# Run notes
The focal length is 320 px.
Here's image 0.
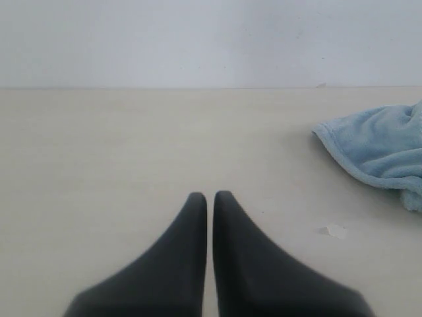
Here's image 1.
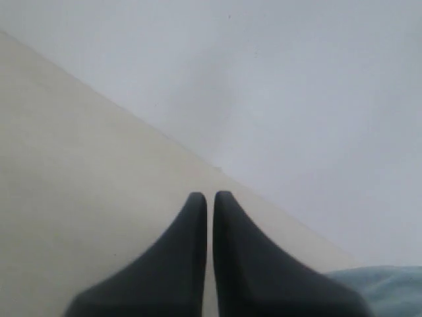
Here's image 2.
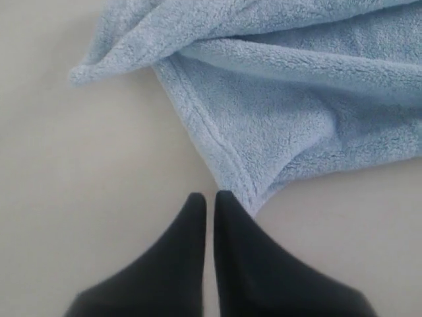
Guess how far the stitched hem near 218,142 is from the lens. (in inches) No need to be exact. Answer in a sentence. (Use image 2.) The stitched hem near 218,142 is at a depth of 10 inches.
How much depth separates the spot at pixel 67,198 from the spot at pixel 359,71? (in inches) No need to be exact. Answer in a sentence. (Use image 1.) Relative to the camera, the spot at pixel 359,71 is deeper than the spot at pixel 67,198 by 11 inches.
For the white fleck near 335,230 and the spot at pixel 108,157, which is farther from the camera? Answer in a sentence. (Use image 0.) Between the spot at pixel 108,157 and the white fleck near 335,230, the one that lies farther from the camera is the spot at pixel 108,157.
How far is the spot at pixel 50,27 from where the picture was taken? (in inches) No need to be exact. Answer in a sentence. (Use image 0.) Along the camera's viewing axis, the spot at pixel 50,27 is 23 inches out.
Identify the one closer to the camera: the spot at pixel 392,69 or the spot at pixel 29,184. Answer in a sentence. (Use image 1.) Comparing how far the spot at pixel 392,69 and the spot at pixel 29,184 are from the camera, the nearer is the spot at pixel 29,184.
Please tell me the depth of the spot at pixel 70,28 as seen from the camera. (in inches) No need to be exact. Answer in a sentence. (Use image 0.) The distance between the camera and the spot at pixel 70,28 comes out to 23 inches.
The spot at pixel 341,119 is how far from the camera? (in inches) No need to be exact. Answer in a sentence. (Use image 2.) The range from the camera to the spot at pixel 341,119 is 10 inches.
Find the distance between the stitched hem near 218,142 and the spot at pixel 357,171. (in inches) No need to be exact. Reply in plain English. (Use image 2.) Straight-line distance, the stitched hem near 218,142 to the spot at pixel 357,171: 4 inches.
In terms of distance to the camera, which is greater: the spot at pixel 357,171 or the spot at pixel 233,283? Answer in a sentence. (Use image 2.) For the spot at pixel 357,171 versus the spot at pixel 233,283, the deeper object is the spot at pixel 357,171.
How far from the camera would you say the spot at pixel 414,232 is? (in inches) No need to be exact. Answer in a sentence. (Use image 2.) The spot at pixel 414,232 lies at roughly 9 inches from the camera.
